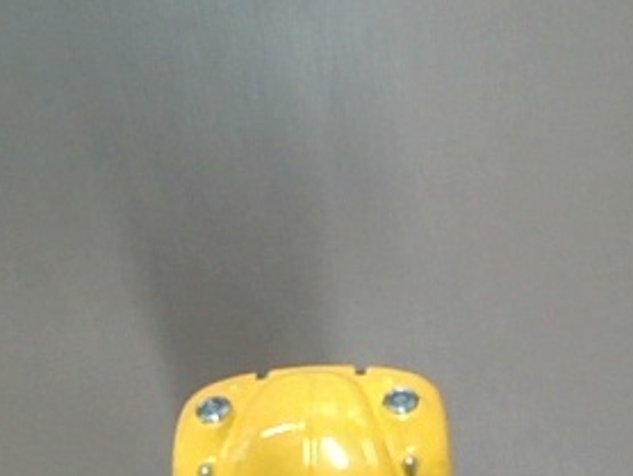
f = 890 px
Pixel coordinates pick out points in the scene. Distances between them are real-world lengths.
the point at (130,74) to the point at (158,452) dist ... 11.4 cm
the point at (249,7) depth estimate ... 27.4 cm
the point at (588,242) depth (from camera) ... 27.2 cm
